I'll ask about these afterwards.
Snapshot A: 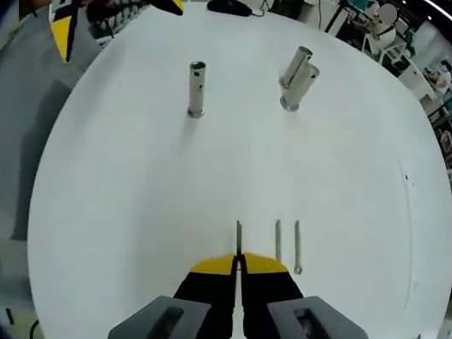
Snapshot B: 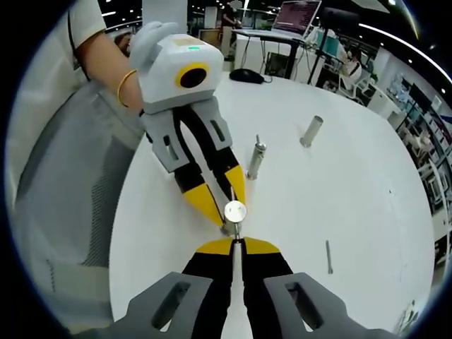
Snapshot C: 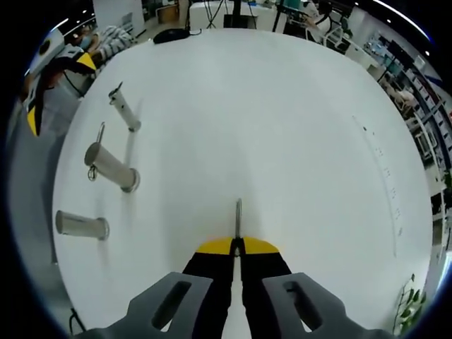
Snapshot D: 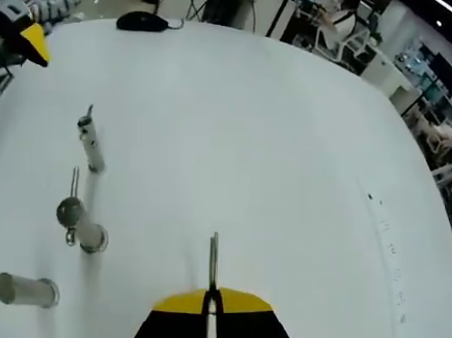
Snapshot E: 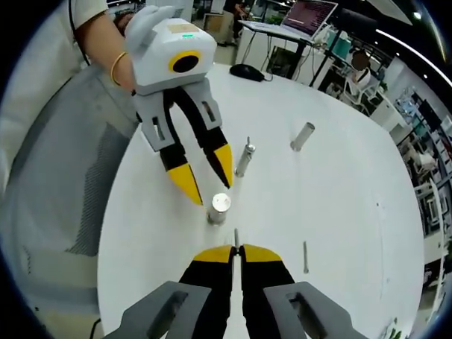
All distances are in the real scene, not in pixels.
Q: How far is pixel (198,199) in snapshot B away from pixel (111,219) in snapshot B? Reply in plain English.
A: The distance from pixel (198,199) in snapshot B to pixel (111,219) in snapshot B is 211mm.
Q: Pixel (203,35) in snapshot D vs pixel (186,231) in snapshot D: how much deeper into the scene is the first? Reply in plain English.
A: The extra depth of pixel (203,35) in snapshot D over pixel (186,231) in snapshot D is 230mm.
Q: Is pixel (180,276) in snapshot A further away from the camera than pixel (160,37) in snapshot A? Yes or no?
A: No.
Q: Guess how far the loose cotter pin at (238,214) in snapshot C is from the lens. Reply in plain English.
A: The distance from the camera to the loose cotter pin at (238,214) in snapshot C is 129mm.
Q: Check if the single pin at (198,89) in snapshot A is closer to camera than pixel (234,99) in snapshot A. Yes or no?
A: Yes.
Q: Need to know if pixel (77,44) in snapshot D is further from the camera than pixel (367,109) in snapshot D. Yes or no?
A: No.
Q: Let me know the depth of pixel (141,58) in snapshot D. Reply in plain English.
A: Looking through the camera, pixel (141,58) in snapshot D is about 307mm away.
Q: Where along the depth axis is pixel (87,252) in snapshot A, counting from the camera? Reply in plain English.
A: From the lens, pixel (87,252) in snapshot A is about 119mm away.
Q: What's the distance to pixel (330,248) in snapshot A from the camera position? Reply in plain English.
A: Relative to the camera, pixel (330,248) in snapshot A sits at a depth of 154mm.
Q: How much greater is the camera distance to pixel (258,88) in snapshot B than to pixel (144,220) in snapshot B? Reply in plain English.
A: Compared with pixel (144,220) in snapshot B, pixel (258,88) in snapshot B is farther from the lens by 219mm.
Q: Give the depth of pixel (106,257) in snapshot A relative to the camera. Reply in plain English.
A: From the lens, pixel (106,257) in snapshot A is about 122mm away.
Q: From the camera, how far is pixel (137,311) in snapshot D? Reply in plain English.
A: The distance from the camera to pixel (137,311) in snapshot D is 134mm.
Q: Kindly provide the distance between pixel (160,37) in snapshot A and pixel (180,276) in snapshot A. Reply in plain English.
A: Going straight from pixel (160,37) in snapshot A to pixel (180,276) in snapshot A covers 351mm.
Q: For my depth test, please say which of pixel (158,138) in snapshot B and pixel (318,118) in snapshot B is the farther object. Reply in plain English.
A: For pixel (158,138) in snapshot B versus pixel (318,118) in snapshot B, the deeper object is pixel (318,118) in snapshot B.
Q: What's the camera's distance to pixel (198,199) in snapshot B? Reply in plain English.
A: Pixel (198,199) in snapshot B appears at a camera distance of 128mm.
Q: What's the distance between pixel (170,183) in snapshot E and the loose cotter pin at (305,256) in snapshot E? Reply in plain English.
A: The segment joining pixel (170,183) in snapshot E and the loose cotter pin at (305,256) in snapshot E has a length of 233mm.
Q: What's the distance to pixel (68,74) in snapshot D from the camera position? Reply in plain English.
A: The range from the camera to pixel (68,74) in snapshot D is 245mm.
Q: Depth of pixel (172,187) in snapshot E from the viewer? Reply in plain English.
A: Seen from the camera, pixel (172,187) in snapshot E lies at a depth of 222mm.
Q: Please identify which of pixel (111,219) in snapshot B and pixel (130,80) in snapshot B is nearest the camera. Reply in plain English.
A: Of pixel (111,219) in snapshot B and pixel (130,80) in snapshot B, the lower depth value goes to pixel (130,80) in snapshot B.
